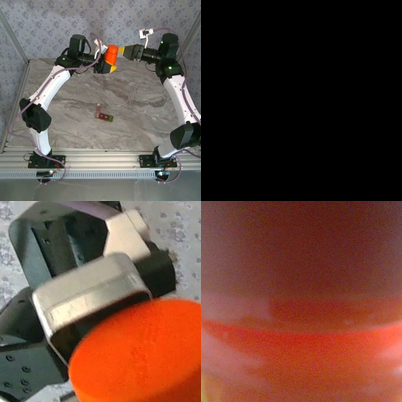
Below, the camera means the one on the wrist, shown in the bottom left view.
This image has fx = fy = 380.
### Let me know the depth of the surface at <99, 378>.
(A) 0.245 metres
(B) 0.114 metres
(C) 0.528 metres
B

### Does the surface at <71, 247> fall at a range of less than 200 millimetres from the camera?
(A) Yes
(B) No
B

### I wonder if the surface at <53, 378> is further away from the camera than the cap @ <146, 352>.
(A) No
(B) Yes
B

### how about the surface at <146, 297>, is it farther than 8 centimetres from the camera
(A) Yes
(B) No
A

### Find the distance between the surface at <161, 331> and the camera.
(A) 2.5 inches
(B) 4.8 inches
B

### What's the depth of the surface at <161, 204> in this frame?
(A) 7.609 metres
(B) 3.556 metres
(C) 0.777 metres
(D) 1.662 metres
C

